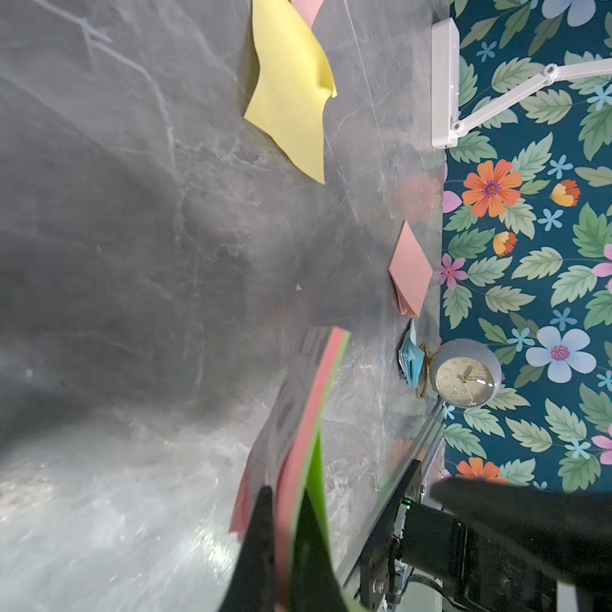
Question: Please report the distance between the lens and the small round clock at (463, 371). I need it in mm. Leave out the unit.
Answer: 459

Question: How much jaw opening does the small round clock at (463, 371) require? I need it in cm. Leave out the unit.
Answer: 8.7

